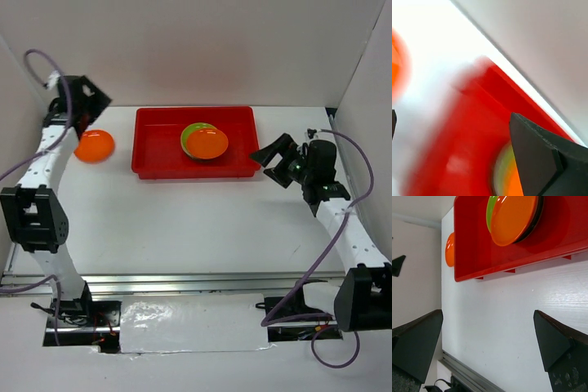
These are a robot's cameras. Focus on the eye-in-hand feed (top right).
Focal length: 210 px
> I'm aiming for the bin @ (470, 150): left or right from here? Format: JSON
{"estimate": "right"}
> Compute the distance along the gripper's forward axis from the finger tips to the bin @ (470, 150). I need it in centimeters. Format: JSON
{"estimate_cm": 10.2}
